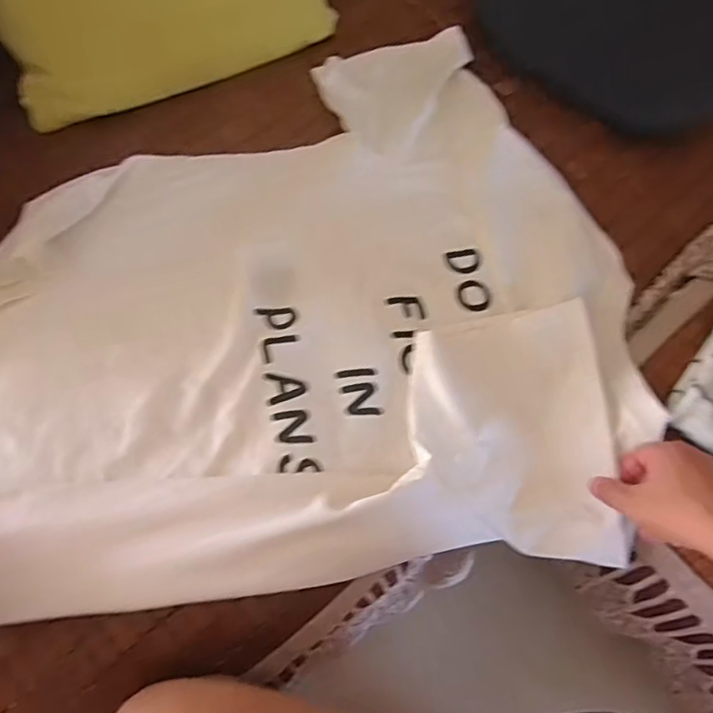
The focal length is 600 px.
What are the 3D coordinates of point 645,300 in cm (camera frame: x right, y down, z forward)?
(31.6, -5.8, 67.9)

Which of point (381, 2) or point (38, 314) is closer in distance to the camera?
point (38, 314)

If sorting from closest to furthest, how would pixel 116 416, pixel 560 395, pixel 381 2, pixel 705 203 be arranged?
pixel 116 416 → pixel 560 395 → pixel 705 203 → pixel 381 2

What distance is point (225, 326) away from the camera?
568mm

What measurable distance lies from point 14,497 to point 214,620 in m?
0.190

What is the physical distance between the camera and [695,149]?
764 mm

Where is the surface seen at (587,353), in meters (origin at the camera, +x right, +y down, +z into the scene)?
(0.224, 0.000, 0.597)

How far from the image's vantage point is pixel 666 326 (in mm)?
658

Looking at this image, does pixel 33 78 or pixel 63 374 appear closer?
pixel 63 374

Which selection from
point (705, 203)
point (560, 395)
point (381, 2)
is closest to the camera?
point (560, 395)

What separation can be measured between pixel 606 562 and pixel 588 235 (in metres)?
0.335

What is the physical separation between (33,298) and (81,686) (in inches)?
13.29

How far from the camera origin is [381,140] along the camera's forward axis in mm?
675

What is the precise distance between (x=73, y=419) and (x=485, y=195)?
1.522ft

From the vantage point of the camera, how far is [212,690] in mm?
364

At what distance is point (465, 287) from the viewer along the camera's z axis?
0.625m

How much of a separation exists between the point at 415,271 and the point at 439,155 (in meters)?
0.137

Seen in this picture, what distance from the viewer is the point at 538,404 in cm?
58.7

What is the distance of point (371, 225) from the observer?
0.628 m

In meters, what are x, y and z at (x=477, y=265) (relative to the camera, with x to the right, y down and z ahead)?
(0.123, -0.091, 0.636)

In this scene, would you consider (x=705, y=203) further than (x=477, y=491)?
Yes

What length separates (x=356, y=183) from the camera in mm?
638

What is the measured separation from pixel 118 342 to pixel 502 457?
377 millimetres
